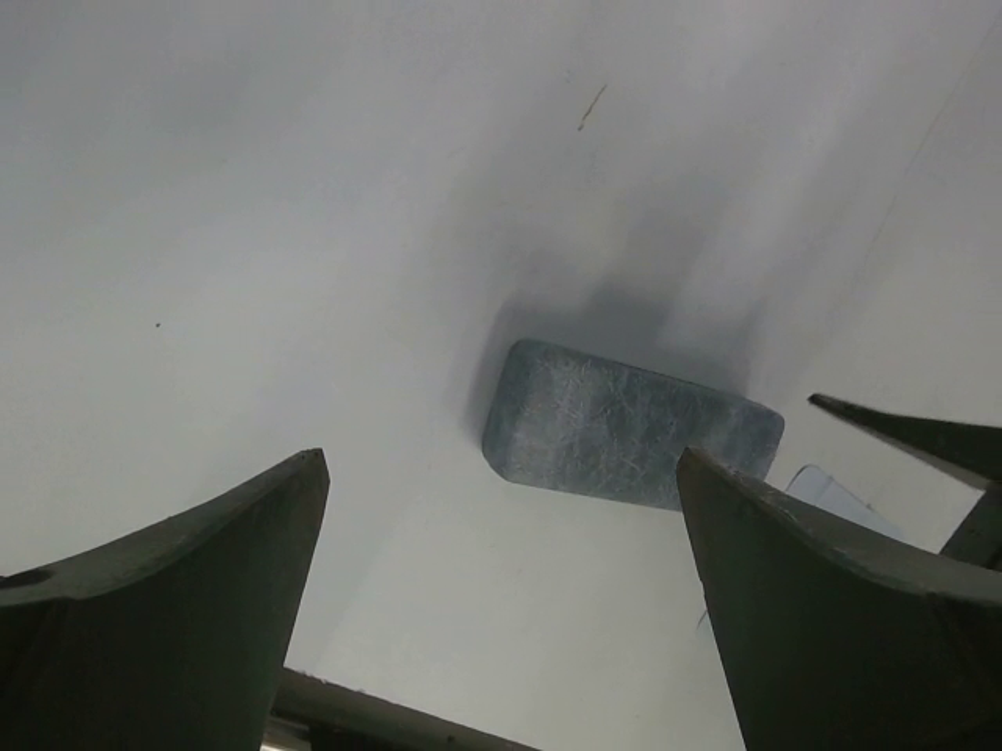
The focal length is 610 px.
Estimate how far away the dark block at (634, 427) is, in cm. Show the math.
Real size ≈ 6.6 cm
Endpoints: (615, 499), (649, 373)
Apparent size = √((649 - 615)² + (499 - 373)²) = 131 px
Depth = focal length × real size / apparent size = 610 × 6.6 / 131 = 30.7 cm
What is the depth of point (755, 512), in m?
0.10
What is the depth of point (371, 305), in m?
0.28
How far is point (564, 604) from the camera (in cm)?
35.7
